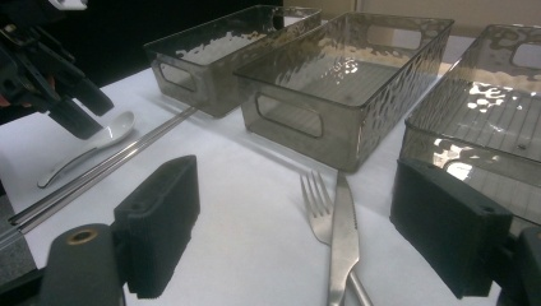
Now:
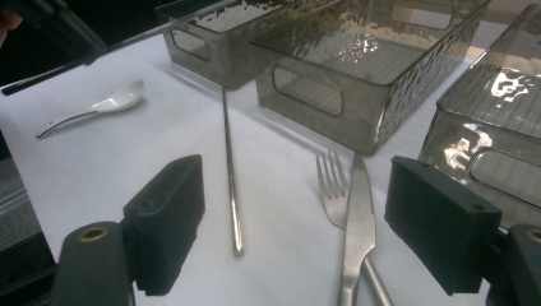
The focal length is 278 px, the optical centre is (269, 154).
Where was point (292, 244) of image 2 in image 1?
[281, 263]
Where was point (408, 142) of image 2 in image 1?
[389, 157]
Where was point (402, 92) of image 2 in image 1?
[376, 112]
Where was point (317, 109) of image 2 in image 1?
[299, 131]
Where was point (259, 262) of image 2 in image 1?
[249, 283]
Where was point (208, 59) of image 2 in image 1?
[195, 90]
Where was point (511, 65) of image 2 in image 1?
[480, 79]
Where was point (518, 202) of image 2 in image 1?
hidden
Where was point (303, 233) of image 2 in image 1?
[290, 252]
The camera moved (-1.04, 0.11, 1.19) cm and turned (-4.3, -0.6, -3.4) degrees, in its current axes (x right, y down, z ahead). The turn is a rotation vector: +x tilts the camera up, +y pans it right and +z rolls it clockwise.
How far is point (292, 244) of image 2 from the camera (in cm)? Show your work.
Same point in image 1: (281, 263)
Lens distortion: small
With the camera's turn undone = (281, 263) rotated by (4.3, 0.6, 3.4) degrees = (278, 240)
Shift in x = 278 - 292 = -14 px
Pixels from centre = 278 - 269 = 9 px
Depth = (focal length · move right - pixels from centre · move ahead) / shift = (278 · (-1.04) - 9 · 1.19) / (-14) = (-289.12 - 10.71) / (-14) = -299.83 / (-14) = 21.4 cm
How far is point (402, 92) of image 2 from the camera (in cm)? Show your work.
Same point in image 1: (376, 112)
Lens distortion: small
With the camera's turn undone = (376, 112) rotated by (4.3, 0.6, 3.4) degrees = (384, 97)
Shift in x = 384 - 402 = -18 px
Pixels from centre = 384 - 269 = 115 px
Depth = (focal length · move right - pixels from centre · move ahead) / shift = (278 · (-1.04) - 115 · 1.19) / (-18) = (-289.12 - 136.85) / (-18) = -425.97 / (-18) = 23.7 cm
